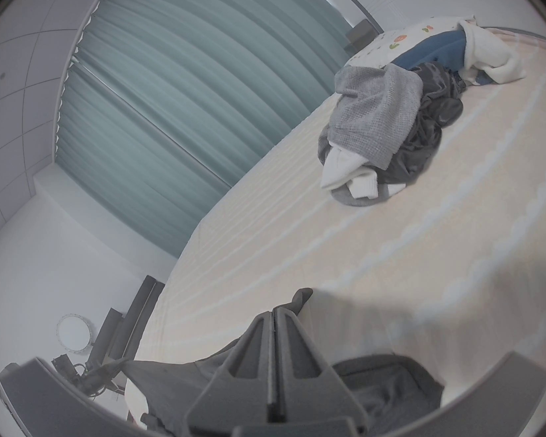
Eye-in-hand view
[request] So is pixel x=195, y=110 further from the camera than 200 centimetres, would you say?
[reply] No.
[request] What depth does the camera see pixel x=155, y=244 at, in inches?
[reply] 88.4
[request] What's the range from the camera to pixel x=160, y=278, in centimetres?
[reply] 209.4
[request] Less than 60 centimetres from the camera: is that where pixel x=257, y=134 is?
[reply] No.
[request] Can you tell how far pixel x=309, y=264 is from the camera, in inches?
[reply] 9.4
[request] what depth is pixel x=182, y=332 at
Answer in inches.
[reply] 15.7
